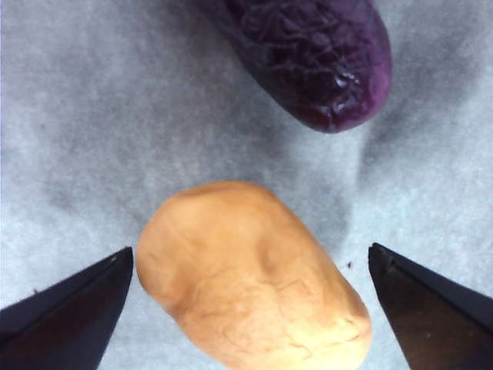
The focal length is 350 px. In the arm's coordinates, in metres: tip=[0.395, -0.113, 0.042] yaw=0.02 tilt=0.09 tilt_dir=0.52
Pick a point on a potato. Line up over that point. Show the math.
Potato: at (229, 262)
Spot straight below the gripper: (252, 256)
Error right in the picture ~ -0.009 m
Error up in the picture ~ 0.012 m
Picture right, in the arm's axes = (cos(yaw), sin(yaw)) = (cos(0.02), sin(0.02)) = (1.000, 0.020)
Picture up, in the arm's axes = (-sin(yaw), cos(yaw)) = (-0.020, 1.000)
Move = error right * picture right + error up * picture up = -0.009 * (1.000, 0.020) + 0.012 * (-0.020, 1.000) = (-0.009, 0.012) m
Goal = tip + move = (0.395, -0.113) + (-0.009, 0.012) = (0.386, -0.101) m
Length of the move = sqrt((-0.009)**2 + 0.012**2) = 0.015 m
Lined up before moving (within 0.02 m)? 0.015 < 0.02, so yes
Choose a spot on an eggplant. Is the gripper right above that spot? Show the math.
Eggplant: at (317, 54)
Spot straight below the gripper: (252, 256)
Error right in the picture ~ 0.018 m
Error up in the picture ~ 0.071 m
Picture right, in the arm's axes = (cos(yaw), sin(yaw)) = (cos(0.02), sin(0.02)) = (1.000, 0.020)
Picture up, in the arm's axes = (-sin(yaw), cos(yaw)) = (-0.020, 1.000)
Move = error right * picture right + error up * picture up = 0.018 * (1.000, 0.020) + 0.071 * (-0.020, 1.000) = (0.017, 0.071) m
Goal = tip + move = (0.395, -0.113) + (0.017, 0.071) = (0.412, -0.042) m
Length of the move = sqrt(0.017**2 + 0.071**2) = 0.073 m
Lined up (within 0.02 m)? 0.073 >= 0.02, so no
